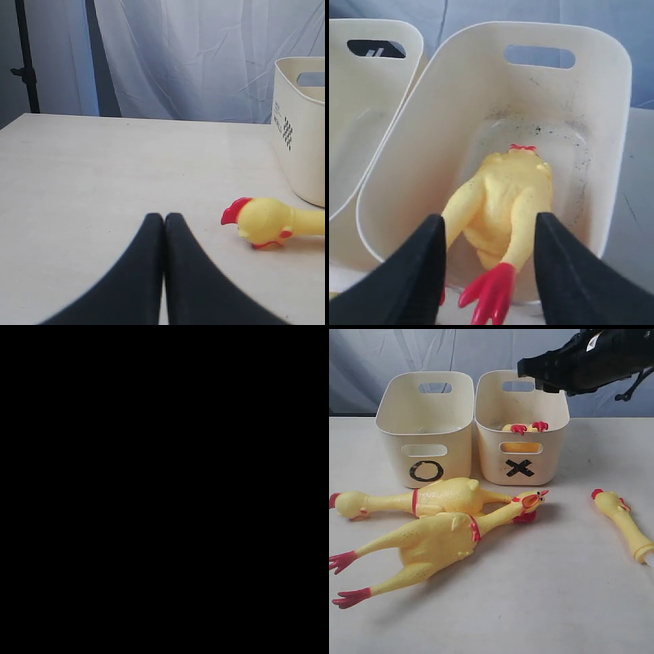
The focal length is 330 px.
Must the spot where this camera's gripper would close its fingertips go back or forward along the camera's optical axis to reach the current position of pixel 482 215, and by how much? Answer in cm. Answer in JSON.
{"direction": "forward", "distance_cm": 15.4}

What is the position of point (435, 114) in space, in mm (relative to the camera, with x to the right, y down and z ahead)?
(-55, -47, 328)

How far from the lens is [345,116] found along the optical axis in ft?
1.499

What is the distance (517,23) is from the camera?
1.049ft

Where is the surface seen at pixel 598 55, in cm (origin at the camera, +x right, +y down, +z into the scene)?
(9.8, -9.8, 30.4)

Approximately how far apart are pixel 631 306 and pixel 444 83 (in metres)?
0.296

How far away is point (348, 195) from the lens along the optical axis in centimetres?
41.4

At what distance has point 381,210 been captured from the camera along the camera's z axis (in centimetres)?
26.3

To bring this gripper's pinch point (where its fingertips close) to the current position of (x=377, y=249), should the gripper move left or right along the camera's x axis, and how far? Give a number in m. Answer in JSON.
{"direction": "left", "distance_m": 0.076}

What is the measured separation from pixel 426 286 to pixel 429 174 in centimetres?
25.0

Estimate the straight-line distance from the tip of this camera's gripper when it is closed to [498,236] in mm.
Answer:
157

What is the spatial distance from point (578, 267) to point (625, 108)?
0.650ft

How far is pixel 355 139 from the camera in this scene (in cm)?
45.7

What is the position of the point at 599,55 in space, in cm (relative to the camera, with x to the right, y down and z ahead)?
(9.9, -9.8, 30.3)

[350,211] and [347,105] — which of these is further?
[347,105]

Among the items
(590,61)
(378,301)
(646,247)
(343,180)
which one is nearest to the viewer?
(378,301)

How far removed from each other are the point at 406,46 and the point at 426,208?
0.585 feet

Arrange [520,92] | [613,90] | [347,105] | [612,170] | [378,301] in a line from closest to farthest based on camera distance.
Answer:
[378,301] < [612,170] < [613,90] < [520,92] < [347,105]

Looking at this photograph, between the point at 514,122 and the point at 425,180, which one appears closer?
the point at 425,180

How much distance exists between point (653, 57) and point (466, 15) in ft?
0.979

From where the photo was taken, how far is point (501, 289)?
19.1cm

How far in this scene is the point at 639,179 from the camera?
377 mm

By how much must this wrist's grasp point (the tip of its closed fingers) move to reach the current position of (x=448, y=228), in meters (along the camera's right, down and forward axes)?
(-0.030, 0.021, 0.120)

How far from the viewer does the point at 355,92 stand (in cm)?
45.0

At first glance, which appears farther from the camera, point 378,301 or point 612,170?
point 612,170

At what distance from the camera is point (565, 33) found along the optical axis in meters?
0.312

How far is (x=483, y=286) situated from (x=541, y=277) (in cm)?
9.1
